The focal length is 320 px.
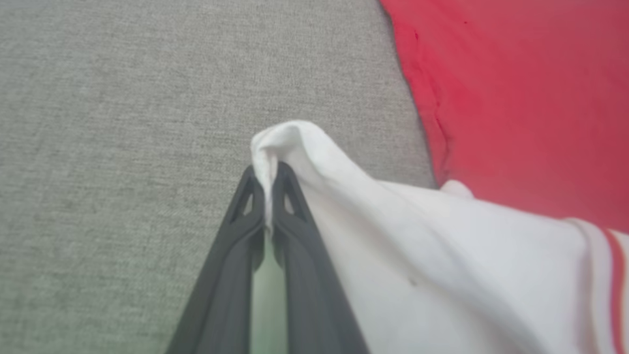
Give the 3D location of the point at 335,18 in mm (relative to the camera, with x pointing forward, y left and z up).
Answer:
(195, -14, 100)

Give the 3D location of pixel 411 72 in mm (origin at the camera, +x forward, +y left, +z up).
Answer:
(170, -52, 56)

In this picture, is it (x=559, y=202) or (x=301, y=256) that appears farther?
(x=559, y=202)

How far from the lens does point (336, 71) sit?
0.540ft

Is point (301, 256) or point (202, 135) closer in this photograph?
point (301, 256)

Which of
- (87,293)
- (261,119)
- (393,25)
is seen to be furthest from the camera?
(393,25)

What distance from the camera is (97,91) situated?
12.8 cm

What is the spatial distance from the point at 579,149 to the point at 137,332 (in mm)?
210

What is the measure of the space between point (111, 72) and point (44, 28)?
0.186ft

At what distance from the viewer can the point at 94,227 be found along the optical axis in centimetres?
10.0

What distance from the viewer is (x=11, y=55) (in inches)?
5.14

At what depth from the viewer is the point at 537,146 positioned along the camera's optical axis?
0.162 m

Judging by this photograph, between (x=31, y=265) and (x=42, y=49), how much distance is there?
0.111 meters

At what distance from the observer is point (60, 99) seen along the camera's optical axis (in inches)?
4.81

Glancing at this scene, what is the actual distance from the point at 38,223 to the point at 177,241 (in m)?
0.047

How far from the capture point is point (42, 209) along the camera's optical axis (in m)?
0.099

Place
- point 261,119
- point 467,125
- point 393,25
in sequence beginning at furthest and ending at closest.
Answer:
point 393,25 > point 467,125 > point 261,119

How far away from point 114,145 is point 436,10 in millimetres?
222

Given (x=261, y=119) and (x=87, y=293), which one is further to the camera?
(x=261, y=119)

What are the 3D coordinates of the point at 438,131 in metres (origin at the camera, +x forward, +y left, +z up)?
(0.149, -0.056, 0.021)

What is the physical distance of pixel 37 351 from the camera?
82 mm

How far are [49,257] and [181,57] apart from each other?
105 millimetres

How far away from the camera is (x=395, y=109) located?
157mm
